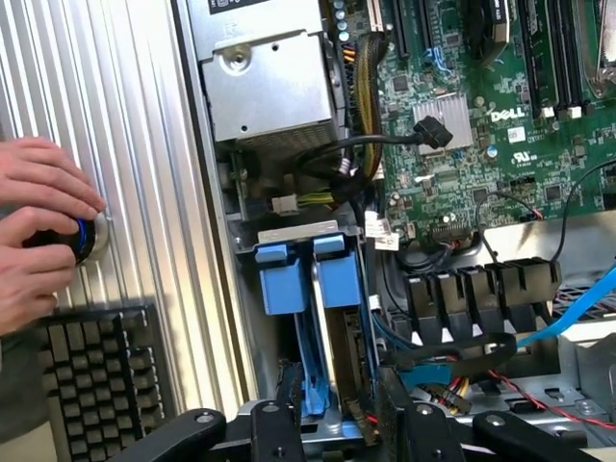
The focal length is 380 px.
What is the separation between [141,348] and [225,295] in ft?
0.74

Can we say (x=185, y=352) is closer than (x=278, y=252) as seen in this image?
No

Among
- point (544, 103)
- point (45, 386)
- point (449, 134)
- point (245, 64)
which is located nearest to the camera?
point (245, 64)

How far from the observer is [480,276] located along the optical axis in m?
0.26

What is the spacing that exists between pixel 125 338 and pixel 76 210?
132 millimetres

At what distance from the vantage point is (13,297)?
1.009 feet

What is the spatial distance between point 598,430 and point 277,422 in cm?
20.0

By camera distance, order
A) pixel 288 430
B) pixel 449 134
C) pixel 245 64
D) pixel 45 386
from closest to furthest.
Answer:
pixel 288 430 → pixel 245 64 → pixel 449 134 → pixel 45 386

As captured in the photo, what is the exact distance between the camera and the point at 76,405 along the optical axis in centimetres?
37.5

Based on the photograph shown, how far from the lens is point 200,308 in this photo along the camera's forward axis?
39.3 cm

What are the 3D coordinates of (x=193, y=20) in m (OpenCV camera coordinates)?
(-0.059, -0.111, 0.194)

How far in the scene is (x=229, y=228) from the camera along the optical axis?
8.25 inches

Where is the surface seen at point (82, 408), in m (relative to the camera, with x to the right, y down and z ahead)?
(-0.225, 0.174, 0.375)

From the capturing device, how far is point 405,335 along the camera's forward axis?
0.859 feet

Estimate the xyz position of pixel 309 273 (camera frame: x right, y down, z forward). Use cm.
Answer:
(0.1, 2.2, 22.2)

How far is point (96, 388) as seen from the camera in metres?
0.37

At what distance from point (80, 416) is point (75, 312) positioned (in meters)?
0.10

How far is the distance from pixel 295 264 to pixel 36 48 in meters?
0.39

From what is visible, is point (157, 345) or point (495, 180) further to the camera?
point (157, 345)

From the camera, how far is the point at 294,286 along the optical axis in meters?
0.21

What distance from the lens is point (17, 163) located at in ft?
1.08

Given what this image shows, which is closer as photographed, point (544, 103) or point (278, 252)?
point (278, 252)

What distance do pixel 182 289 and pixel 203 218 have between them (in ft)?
0.25
